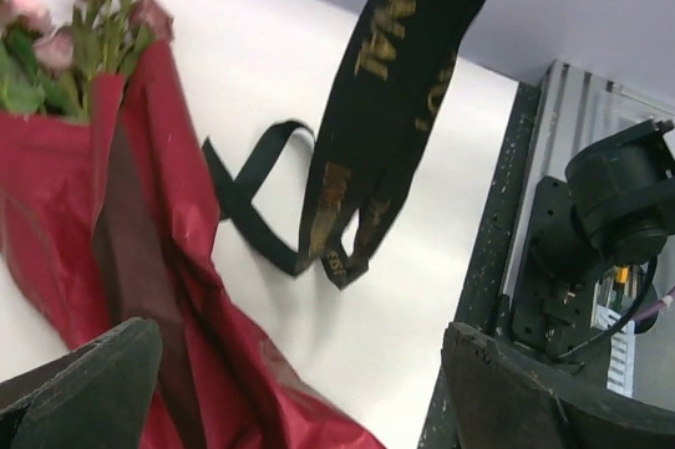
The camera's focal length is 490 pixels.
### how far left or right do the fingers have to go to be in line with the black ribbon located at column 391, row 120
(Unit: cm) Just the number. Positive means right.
4.4

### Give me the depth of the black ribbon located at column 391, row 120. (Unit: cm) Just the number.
23.5

